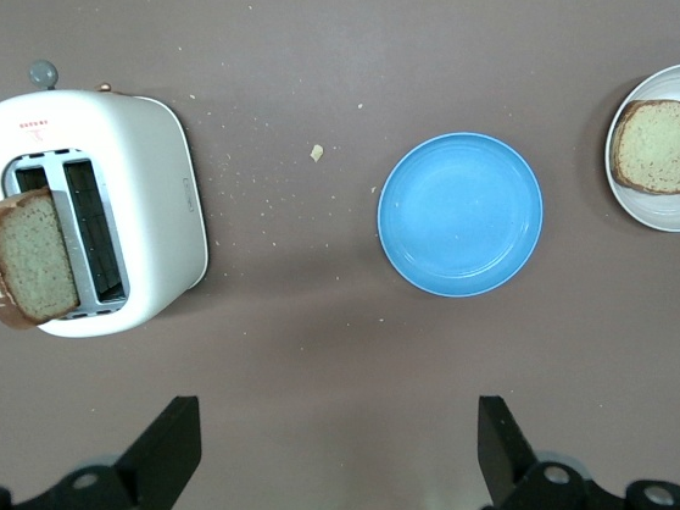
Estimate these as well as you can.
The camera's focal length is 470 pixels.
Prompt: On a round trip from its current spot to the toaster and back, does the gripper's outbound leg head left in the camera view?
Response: yes

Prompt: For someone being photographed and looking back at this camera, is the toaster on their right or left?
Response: right

